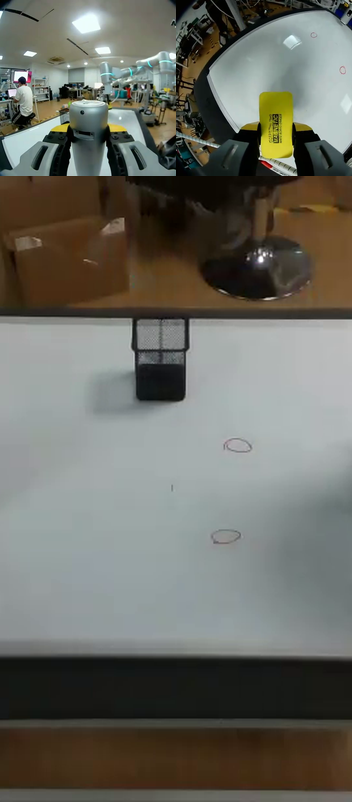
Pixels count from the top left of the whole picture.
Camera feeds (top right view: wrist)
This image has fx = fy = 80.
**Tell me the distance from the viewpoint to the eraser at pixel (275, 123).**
approx. 8.8 cm

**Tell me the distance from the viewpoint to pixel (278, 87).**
approx. 17.5 cm

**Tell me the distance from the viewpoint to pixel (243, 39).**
approx. 22.6 cm

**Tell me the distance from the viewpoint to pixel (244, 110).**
approx. 18.3 cm

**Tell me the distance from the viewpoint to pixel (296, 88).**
approx. 16.7 cm

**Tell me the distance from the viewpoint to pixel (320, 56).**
approx. 16.6 cm

